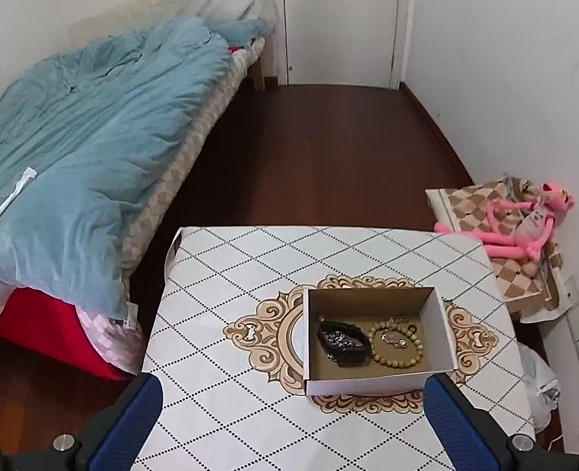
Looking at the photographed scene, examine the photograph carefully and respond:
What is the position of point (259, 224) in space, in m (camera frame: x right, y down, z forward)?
(-0.118, -0.043, 1.244)

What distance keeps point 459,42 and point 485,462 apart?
175.9cm

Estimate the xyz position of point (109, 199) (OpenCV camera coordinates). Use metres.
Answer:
(-0.314, -0.072, 0.494)

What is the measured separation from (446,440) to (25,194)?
64.5 cm

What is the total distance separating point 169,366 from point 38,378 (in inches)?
35.26

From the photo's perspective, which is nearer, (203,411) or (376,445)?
(376,445)

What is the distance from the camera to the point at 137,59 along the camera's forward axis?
1.348 m

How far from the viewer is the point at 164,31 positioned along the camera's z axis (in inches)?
56.01

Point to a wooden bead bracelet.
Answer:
[397, 344]

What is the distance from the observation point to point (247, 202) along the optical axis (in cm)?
133.7

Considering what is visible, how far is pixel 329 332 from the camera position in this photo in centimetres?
40.9

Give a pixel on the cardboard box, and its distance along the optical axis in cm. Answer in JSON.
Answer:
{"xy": [371, 386], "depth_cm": 33.1}

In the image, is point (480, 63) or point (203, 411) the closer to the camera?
point (203, 411)

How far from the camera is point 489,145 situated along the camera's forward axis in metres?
1.117

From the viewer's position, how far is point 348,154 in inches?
62.40

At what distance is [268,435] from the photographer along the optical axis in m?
0.330

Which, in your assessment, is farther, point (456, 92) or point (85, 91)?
point (456, 92)

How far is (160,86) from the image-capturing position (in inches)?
32.61

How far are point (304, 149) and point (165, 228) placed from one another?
804 mm

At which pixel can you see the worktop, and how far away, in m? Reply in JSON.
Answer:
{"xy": [288, 448], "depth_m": 0.318}
